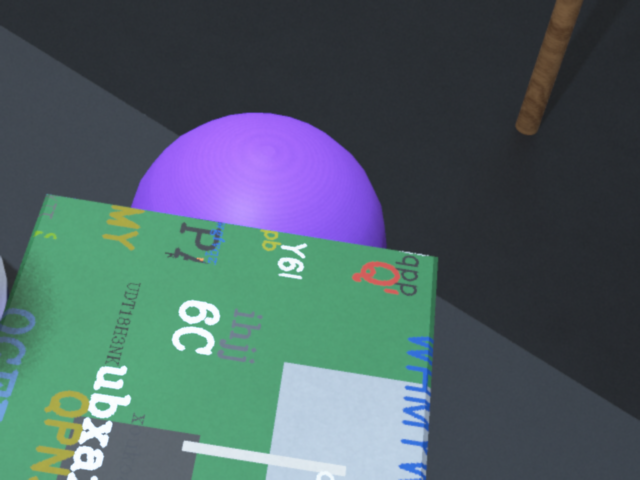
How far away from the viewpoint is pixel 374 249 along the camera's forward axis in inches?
7.21

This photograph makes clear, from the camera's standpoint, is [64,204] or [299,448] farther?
[64,204]

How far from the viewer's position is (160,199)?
1.036 ft

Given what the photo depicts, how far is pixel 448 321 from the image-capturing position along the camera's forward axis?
0.379 metres

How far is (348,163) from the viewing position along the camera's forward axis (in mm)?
327

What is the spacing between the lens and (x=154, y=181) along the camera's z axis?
322 millimetres

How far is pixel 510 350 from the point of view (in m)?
0.374

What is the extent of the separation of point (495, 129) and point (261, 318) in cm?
131.1

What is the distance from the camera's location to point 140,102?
4.632 feet

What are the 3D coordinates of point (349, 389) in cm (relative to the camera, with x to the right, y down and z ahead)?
(0.4, 2.1, 16.6)

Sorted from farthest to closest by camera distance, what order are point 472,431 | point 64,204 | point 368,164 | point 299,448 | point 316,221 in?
1. point 368,164
2. point 472,431
3. point 316,221
4. point 64,204
5. point 299,448

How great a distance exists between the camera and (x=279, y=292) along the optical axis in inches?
6.91

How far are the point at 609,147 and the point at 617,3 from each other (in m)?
0.299

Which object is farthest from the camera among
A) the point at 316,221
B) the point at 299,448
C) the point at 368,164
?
the point at 368,164

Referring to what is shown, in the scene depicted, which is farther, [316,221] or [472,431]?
[472,431]

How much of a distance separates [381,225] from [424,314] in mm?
156

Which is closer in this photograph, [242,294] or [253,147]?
[242,294]

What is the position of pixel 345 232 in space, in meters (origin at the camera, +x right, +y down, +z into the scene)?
(0.007, -0.002, 0.314)

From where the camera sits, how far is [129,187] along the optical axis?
40.0 centimetres

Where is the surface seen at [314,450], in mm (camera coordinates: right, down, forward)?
(-1, 28, 158)

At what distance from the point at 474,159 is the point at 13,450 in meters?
1.288

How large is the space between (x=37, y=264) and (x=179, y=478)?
0.134 feet
